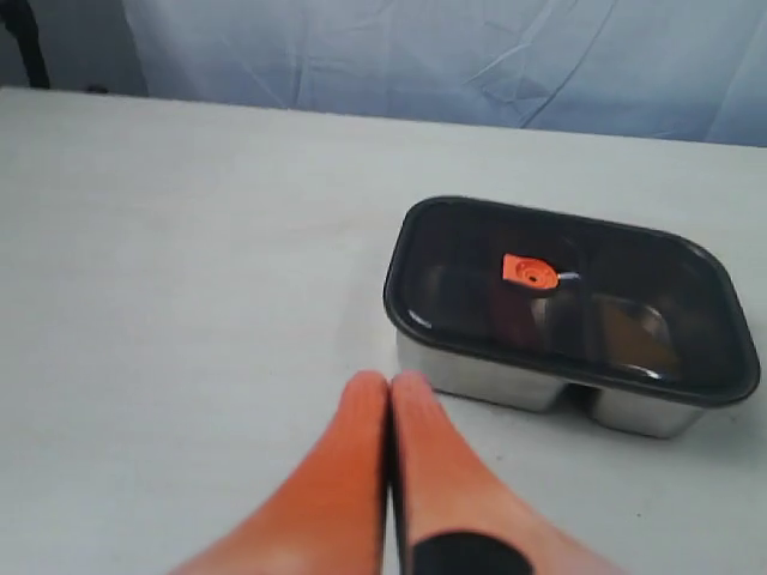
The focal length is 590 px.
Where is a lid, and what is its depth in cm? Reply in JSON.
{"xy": [565, 301], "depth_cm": 36.5}
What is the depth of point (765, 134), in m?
0.74
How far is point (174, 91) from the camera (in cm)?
75.4
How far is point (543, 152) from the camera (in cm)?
63.4
